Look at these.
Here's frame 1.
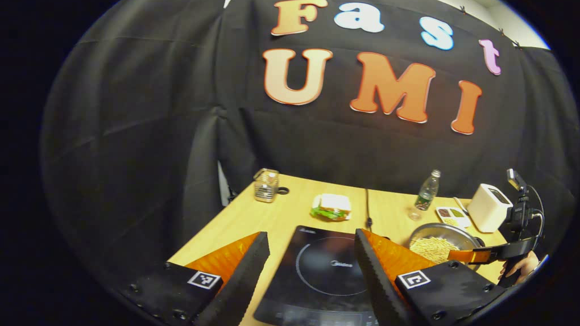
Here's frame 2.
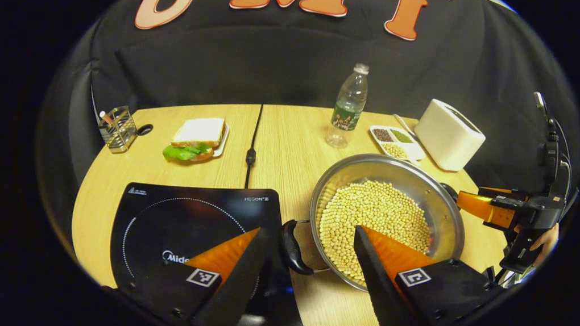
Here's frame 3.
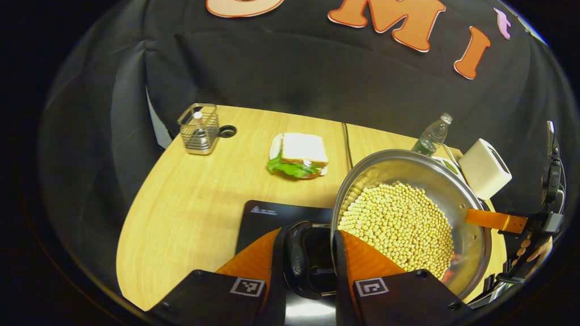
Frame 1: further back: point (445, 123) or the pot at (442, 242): point (445, 123)
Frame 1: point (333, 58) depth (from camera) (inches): 22.5
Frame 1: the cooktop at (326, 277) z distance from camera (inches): 10.9
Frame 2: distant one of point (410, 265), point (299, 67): point (299, 67)
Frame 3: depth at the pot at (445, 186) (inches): 6.9
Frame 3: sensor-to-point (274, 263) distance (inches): 3.5
